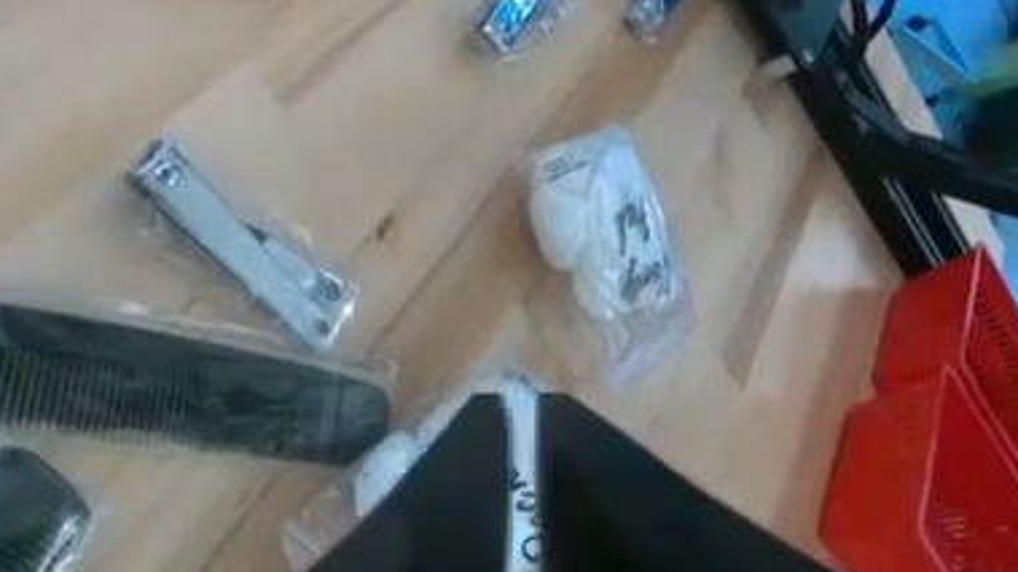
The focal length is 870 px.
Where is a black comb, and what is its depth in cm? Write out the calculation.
Pixel: (68, 374)
Endpoints: (166, 441), (184, 335)
Size in the image = sqrt((184 - 166)^2 + (441 - 335)^2) = 108 px
Real size ≈ 3.0 cm
Depth = focal length * real size / size in the image = 870 * 3.0 / 108 = 24.2 cm
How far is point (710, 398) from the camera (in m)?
0.409
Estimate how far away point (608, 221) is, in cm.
34.5
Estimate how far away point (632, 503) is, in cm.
7.4
